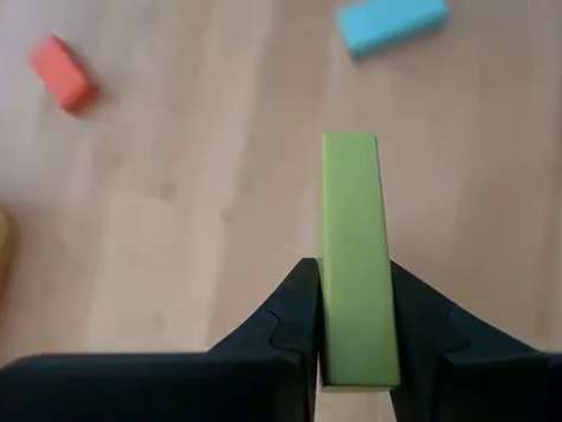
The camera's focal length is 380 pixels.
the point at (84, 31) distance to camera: 32.0 centimetres
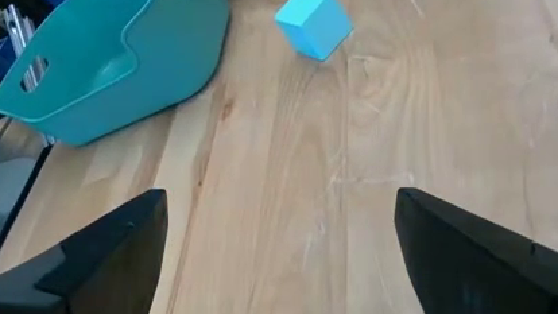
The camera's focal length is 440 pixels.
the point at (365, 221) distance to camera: 19.1 centimetres
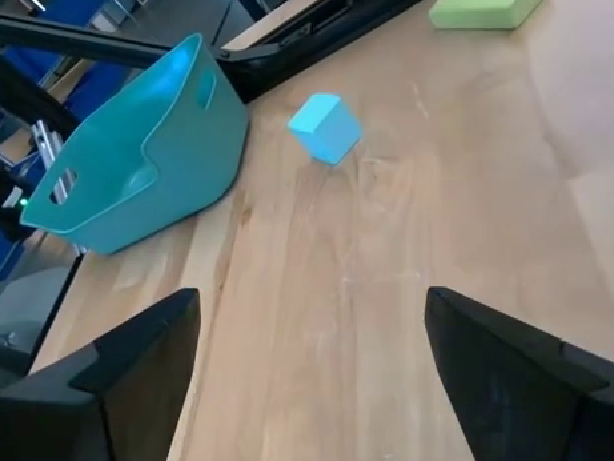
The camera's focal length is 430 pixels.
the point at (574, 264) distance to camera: 16.0 centimetres
